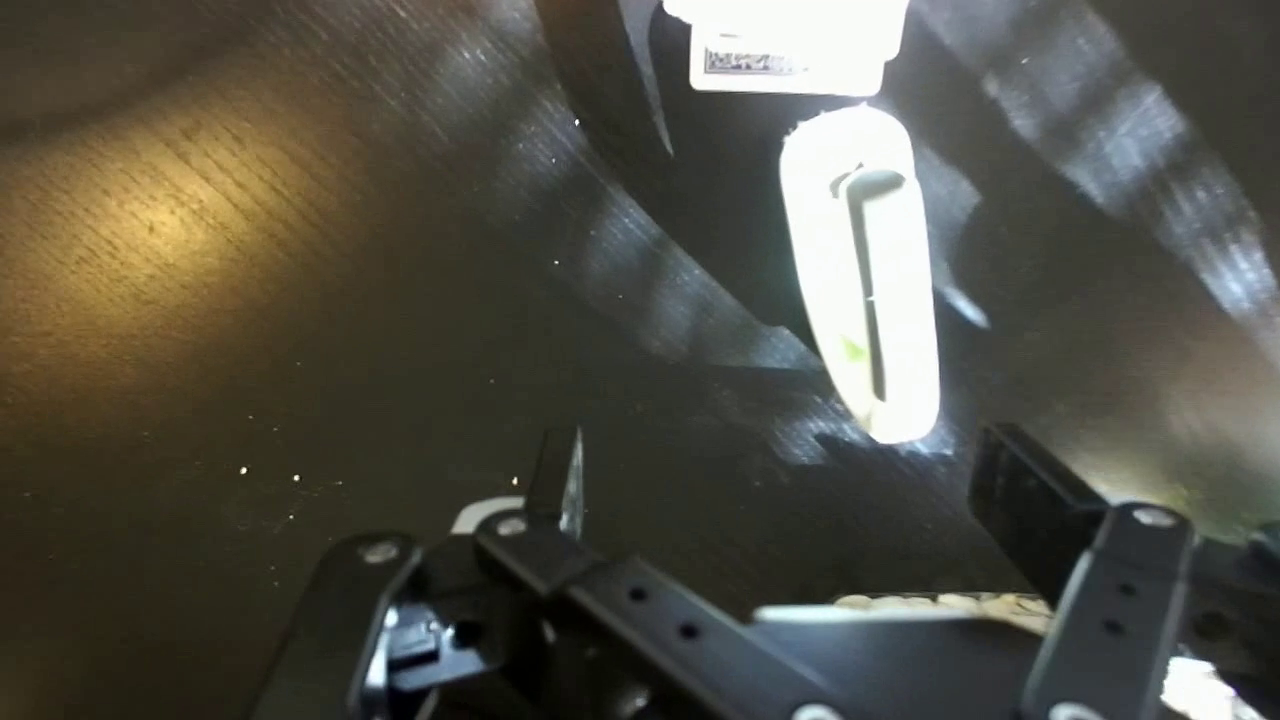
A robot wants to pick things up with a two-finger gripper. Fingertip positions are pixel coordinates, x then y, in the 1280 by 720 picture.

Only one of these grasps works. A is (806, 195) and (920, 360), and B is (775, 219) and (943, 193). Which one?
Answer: B

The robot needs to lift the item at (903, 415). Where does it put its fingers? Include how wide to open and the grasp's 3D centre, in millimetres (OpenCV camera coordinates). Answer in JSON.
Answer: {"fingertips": [[795, 290], [938, 271]], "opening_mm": 45, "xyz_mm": [70, -26, 233]}

